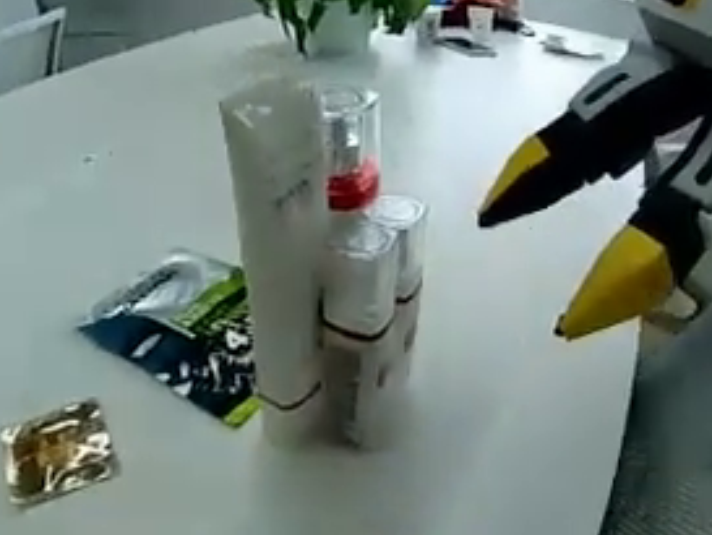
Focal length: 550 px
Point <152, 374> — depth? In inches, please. 12.6 inches
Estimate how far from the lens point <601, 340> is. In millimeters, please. 368 millimeters
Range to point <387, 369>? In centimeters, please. 26.4 centimeters
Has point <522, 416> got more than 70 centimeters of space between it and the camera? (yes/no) No
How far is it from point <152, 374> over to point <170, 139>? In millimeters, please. 425 millimeters
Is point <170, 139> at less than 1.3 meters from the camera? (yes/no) Yes
